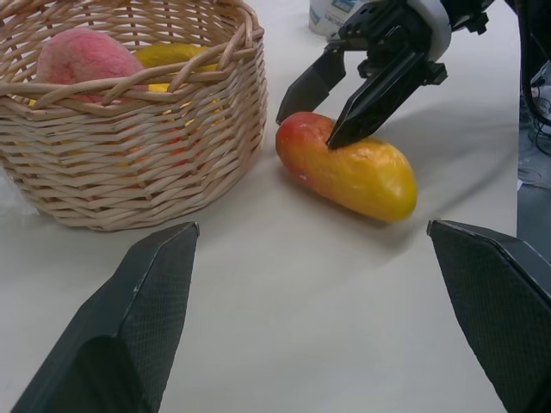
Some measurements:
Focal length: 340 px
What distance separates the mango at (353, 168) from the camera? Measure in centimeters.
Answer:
21.8
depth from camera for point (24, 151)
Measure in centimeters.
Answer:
19.6
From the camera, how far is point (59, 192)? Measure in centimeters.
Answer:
21.9
